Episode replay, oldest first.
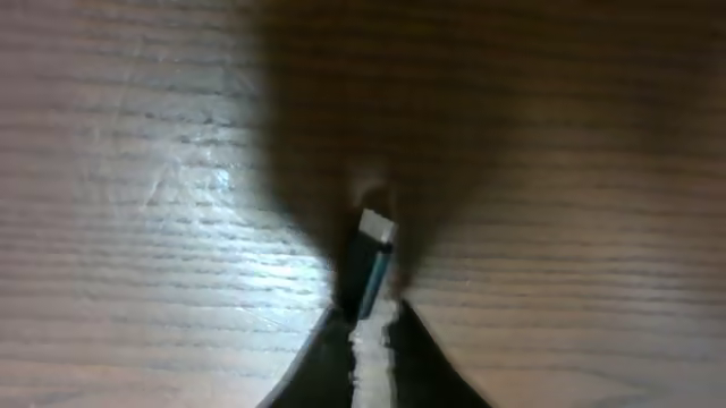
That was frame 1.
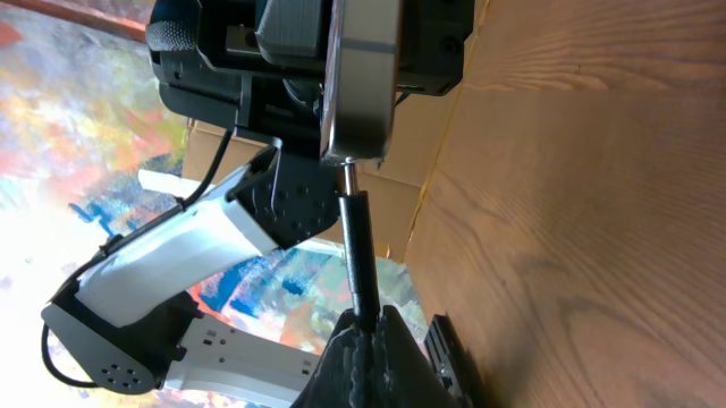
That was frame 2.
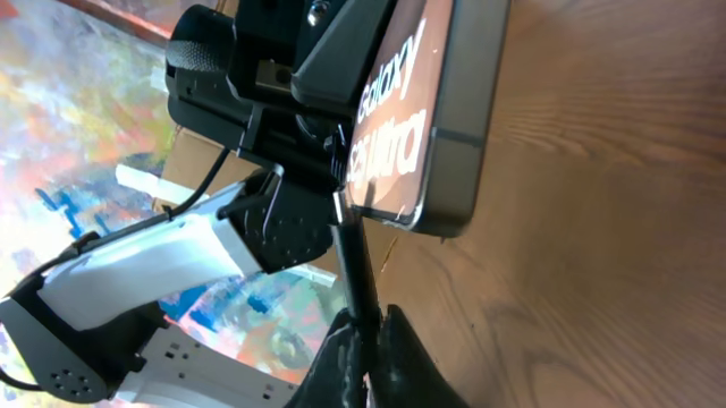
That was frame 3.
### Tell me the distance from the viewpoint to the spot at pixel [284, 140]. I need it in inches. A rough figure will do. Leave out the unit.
9

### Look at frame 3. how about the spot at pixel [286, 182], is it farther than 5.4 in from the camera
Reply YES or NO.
YES

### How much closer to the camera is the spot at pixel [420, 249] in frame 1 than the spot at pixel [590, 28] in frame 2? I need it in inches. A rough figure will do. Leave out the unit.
13

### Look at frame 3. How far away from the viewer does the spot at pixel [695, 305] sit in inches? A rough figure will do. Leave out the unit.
10

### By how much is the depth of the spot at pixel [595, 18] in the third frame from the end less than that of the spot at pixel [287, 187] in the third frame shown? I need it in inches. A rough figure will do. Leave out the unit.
6

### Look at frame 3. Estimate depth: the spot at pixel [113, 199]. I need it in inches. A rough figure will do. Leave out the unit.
35

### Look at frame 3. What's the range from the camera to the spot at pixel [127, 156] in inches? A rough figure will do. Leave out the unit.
34

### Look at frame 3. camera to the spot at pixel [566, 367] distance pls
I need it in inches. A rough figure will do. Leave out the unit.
13

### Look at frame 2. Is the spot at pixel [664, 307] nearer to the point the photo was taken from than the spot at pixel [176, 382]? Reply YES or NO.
YES

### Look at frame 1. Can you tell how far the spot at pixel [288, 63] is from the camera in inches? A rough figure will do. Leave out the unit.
3

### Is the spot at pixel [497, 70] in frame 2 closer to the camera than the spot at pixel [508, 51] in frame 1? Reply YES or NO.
NO

